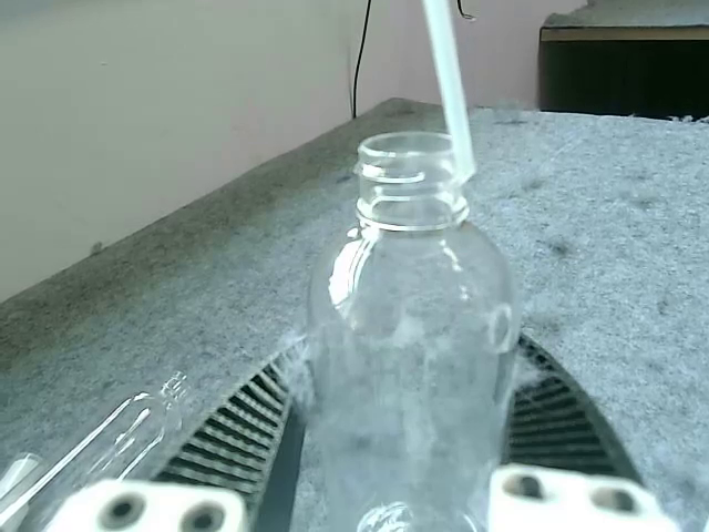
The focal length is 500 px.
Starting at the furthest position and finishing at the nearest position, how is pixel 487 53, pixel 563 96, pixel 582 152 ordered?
1. pixel 563 96
2. pixel 487 53
3. pixel 582 152

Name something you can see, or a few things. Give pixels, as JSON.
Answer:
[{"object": "uncapped clear bottle", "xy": [410, 333]}]

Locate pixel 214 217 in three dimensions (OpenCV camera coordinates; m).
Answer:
(-0.140, -0.047, 0.502)

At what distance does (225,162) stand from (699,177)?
0.46 m

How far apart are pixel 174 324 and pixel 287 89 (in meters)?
0.35

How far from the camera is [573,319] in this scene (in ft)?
0.99

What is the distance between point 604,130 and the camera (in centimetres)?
53.3

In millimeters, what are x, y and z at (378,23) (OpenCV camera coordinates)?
(34, -333, 695)

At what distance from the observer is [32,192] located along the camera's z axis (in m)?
0.42

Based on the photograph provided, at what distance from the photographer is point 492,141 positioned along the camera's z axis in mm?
557

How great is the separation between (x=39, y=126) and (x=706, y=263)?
511 mm

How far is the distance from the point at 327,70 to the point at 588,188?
367mm

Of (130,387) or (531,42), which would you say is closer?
(130,387)

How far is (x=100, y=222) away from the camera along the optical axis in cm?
47.4

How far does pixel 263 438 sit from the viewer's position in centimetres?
9.6

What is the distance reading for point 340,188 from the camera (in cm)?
51.5

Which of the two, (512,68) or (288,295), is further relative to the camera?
(512,68)

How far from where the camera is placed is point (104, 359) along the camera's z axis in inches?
13.44
